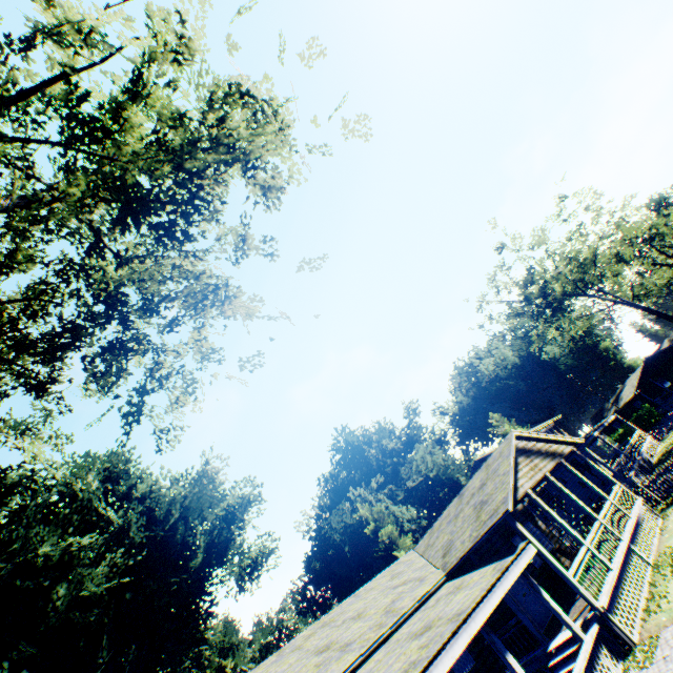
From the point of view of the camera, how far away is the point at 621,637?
10070 mm

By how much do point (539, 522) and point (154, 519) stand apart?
34.8 m

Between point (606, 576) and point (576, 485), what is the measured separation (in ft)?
75.6

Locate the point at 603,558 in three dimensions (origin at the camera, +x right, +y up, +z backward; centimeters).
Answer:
(988, -824, -1247)

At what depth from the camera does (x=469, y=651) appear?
12.8 m

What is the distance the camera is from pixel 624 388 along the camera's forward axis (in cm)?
6084

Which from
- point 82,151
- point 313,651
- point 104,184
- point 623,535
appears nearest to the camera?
point 104,184

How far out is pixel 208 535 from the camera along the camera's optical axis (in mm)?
37750

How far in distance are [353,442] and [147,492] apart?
30.4m

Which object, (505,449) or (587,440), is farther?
(587,440)

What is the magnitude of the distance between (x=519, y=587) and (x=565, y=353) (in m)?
70.7

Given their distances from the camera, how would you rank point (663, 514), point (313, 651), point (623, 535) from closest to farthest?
point (313, 651) < point (623, 535) < point (663, 514)

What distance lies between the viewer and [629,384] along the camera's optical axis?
60.0 m

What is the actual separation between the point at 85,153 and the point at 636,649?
58.0 ft

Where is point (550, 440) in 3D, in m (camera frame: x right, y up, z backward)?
(11.79, -5.71, -18.55)

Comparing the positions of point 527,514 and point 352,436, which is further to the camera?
point 352,436

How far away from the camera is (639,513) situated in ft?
53.6

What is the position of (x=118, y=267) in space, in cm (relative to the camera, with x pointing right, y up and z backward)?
(-703, 222, -1084)

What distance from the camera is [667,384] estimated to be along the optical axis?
61625mm

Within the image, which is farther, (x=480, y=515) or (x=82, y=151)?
(x=480, y=515)

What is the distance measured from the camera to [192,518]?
33.9 m

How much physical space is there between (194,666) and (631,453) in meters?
48.7

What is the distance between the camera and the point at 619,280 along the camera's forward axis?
35188 mm
